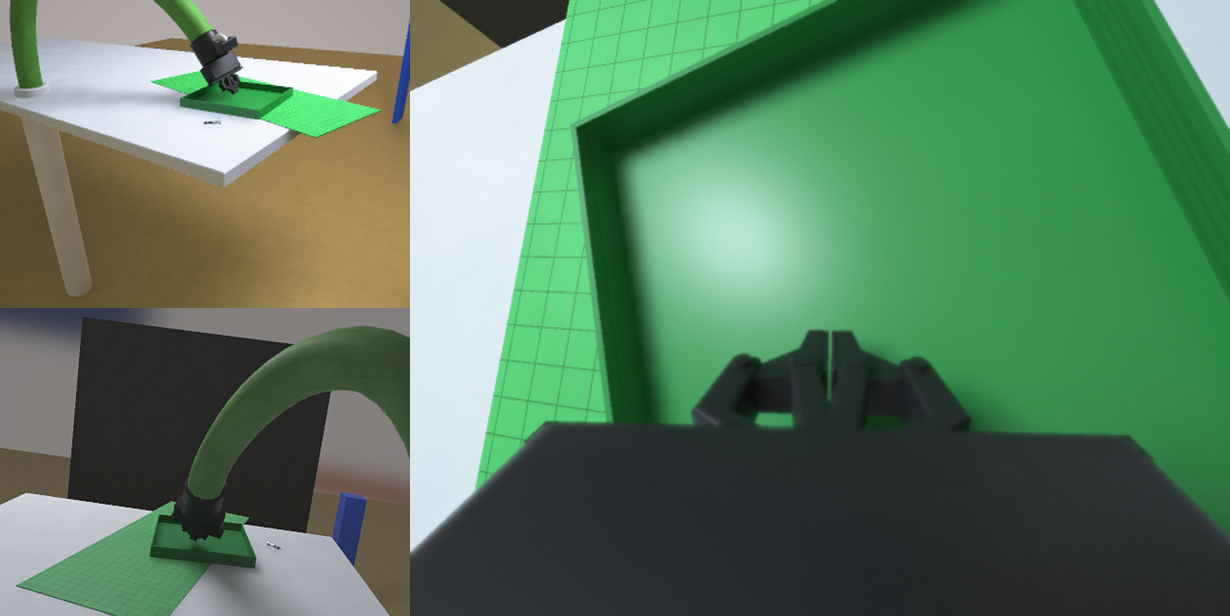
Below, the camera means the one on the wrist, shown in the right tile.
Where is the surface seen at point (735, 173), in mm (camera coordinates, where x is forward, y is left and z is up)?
(135, 35, 56)

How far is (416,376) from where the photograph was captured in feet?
0.554

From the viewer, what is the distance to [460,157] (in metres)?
0.185

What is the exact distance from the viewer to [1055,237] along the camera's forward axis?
10.4 cm

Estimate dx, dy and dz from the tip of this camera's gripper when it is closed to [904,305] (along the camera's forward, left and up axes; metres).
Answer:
(0.007, -0.026, 0.013)

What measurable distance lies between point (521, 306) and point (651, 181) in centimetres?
8.8

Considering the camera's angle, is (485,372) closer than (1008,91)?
No

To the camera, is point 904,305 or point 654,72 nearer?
point 904,305

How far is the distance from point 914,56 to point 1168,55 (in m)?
0.073

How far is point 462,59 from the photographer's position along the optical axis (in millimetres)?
1380

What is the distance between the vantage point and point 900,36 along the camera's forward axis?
0.126m

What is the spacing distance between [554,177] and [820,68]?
139 mm

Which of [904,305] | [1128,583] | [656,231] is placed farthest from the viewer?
[656,231]

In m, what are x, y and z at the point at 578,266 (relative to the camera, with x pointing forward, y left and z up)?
(0.151, 0.111, 0.019)

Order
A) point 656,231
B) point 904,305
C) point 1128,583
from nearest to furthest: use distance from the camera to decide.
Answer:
point 1128,583 < point 904,305 < point 656,231

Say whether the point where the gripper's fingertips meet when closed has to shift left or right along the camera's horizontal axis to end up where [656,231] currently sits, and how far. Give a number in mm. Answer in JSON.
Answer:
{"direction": "left", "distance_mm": 73}

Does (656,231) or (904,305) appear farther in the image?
(656,231)

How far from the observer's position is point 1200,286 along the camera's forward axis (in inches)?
3.68

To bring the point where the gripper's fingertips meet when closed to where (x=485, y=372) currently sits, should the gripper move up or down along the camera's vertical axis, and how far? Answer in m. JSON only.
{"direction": "down", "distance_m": 0.019}

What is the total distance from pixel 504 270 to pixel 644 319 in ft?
0.310

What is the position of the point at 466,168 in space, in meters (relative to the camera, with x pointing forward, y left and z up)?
(0.182, 0.196, 0.077)

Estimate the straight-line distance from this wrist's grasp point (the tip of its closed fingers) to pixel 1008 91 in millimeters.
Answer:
107

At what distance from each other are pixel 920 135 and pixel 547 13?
63.1 cm

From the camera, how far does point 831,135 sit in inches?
5.00

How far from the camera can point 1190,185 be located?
9.2 cm

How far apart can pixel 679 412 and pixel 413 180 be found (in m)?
0.226

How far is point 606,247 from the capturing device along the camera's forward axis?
13.1cm
